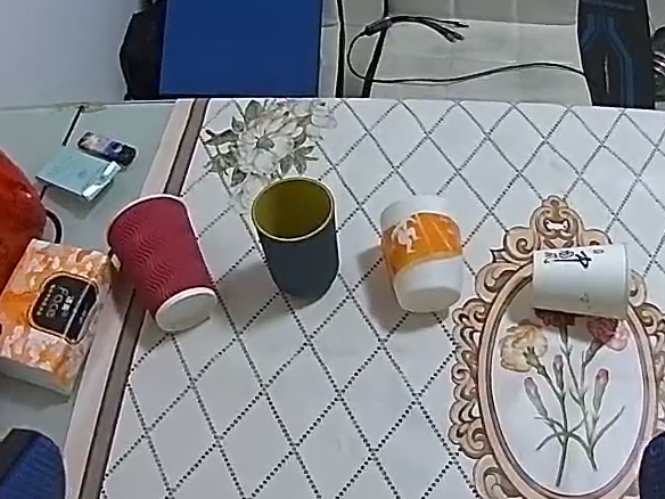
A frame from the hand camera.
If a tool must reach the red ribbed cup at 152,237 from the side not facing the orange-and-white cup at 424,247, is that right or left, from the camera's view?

left

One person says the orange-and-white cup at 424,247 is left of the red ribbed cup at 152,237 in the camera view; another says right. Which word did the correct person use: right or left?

right

